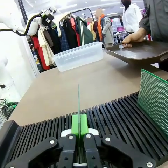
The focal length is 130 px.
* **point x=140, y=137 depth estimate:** 0.169 m
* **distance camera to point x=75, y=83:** 0.516 m
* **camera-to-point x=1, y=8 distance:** 0.674 m
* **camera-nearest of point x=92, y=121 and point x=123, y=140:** point x=123, y=140
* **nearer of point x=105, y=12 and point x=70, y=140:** point x=70, y=140
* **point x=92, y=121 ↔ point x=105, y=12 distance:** 8.726 m
